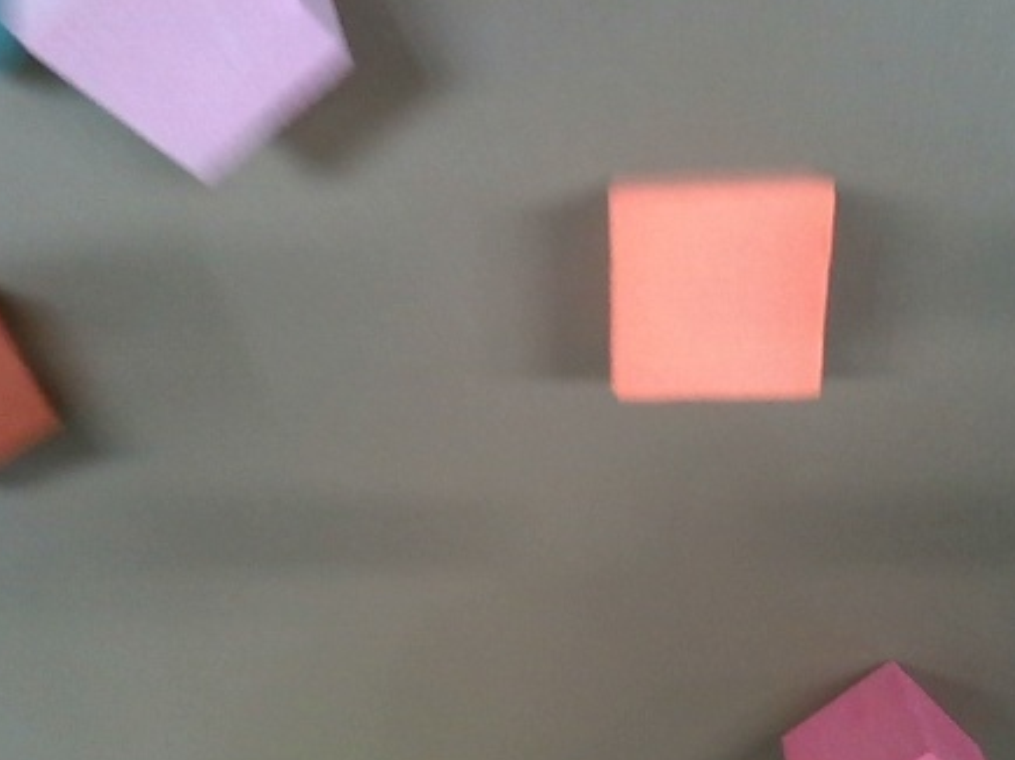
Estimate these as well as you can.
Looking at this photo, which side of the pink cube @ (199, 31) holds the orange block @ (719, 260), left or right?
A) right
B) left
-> A
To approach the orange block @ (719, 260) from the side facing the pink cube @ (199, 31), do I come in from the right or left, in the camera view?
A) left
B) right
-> A
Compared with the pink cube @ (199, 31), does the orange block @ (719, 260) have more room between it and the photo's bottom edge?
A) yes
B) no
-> B
